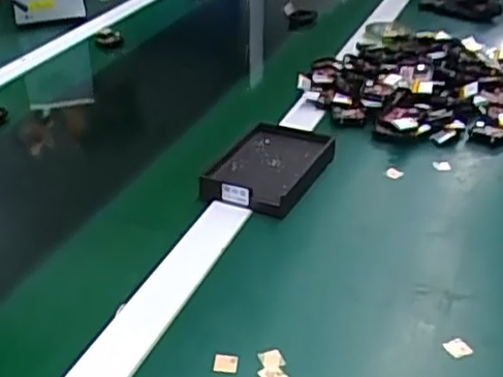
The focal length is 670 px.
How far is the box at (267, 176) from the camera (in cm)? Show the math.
Endpoints: (199, 197), (334, 141)
Actual size ≈ 14.7 cm
Size in pixels = √((334 − 199)² + (197 − 141)²) = 146 px
Depth = focal length × actual size ÷ size in pixels = 670 × 14.7 ÷ 146 = 67.5 cm
